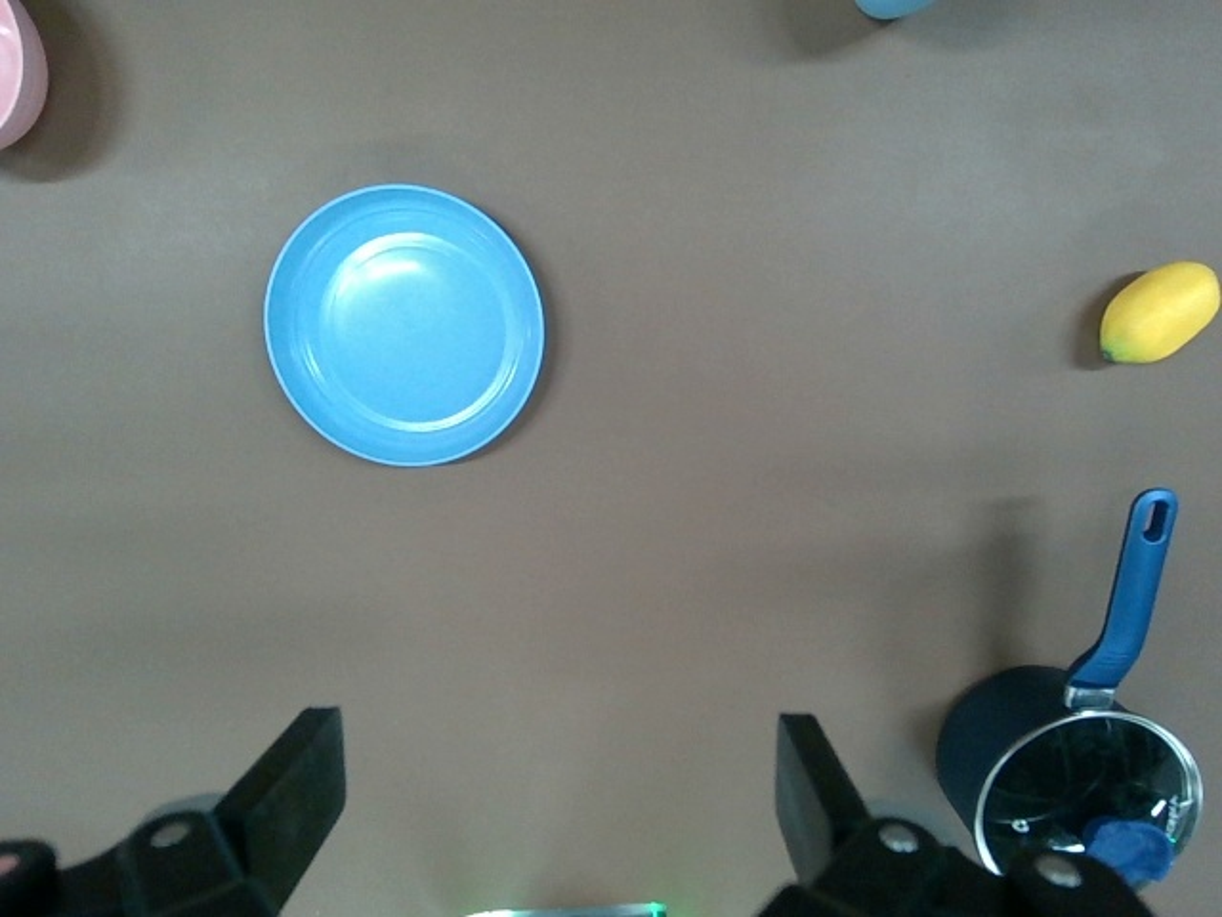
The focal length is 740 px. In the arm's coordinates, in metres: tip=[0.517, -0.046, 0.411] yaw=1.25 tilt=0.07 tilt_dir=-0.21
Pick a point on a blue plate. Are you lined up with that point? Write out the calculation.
Blue plate: pixel (401, 310)
Going straight down, the gripper lands at: (592, 441)
Error right in the image ≈ -0.139 m
Error up in the image ≈ 0.101 m
Image right, in the arm's axes = (cos(yaw), sin(yaw)) = (cos(1.25), sin(1.25)) = (0.315, 0.949)
Image up, in the arm's axes = (-sin(yaw), cos(yaw)) = (-0.949, 0.315)
Move = error right × image right + error up × image up = -0.139 × (0.315, 0.949) + 0.101 × (-0.949, 0.315) = (-0.140, -0.100) m
Target = tip + move = (0.517, -0.046) + (-0.140, -0.100) = (0.377, -0.146) m
Length of the move = √((-0.140)² + (-0.100)²) = 0.172 m
Lined up (within 0.02 m)? 0.172 ≥ 0.02, so no
